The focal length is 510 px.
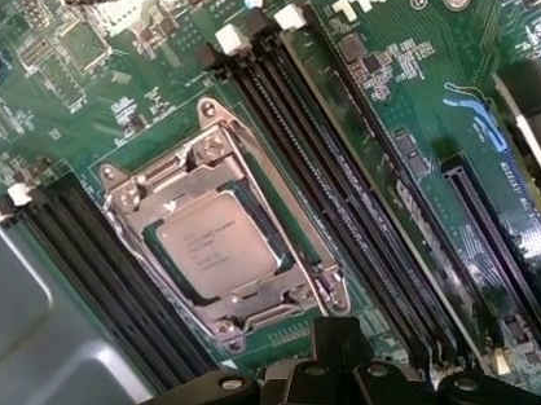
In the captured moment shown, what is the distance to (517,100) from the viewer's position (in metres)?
0.103

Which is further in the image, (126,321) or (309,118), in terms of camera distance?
(126,321)

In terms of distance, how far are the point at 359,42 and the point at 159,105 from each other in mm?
80

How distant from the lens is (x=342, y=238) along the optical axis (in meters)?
0.193

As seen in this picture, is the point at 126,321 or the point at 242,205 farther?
the point at 126,321

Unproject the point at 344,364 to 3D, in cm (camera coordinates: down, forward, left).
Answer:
(3.7, 11.9, -1.7)

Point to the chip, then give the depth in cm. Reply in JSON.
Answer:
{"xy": [218, 242], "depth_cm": 20.5}

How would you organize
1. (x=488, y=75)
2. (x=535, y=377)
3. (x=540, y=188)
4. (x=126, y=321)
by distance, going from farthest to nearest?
(x=126, y=321), (x=535, y=377), (x=488, y=75), (x=540, y=188)

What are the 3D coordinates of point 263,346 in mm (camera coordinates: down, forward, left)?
(64, 232, 3)

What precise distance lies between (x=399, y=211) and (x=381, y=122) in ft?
0.107

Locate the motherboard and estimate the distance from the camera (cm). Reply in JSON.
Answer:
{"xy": [401, 53], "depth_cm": 16.2}

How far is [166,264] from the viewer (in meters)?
0.223

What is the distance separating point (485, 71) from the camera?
0.157 m

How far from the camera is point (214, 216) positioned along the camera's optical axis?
0.200 metres

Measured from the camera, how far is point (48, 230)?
0.234m

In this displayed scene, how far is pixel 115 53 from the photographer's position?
192mm

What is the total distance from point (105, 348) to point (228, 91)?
15.2cm

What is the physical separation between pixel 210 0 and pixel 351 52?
5.2cm

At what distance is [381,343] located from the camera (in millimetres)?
213
